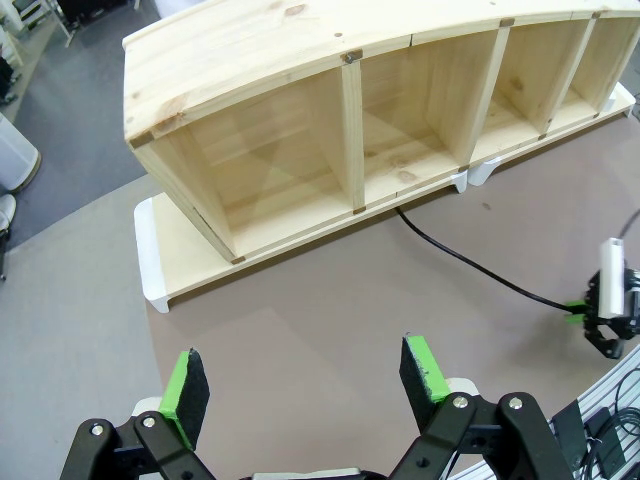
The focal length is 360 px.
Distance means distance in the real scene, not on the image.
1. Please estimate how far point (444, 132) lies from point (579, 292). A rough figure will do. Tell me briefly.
Just about 35 cm.
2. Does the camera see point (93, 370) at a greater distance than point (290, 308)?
yes
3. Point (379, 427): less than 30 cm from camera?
no
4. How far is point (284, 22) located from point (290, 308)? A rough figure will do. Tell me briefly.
Around 39 cm, point to point.
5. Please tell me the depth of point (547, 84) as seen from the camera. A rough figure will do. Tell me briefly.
Somewhere near 46 cm.
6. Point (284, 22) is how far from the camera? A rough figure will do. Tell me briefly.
Its depth is about 31 cm.
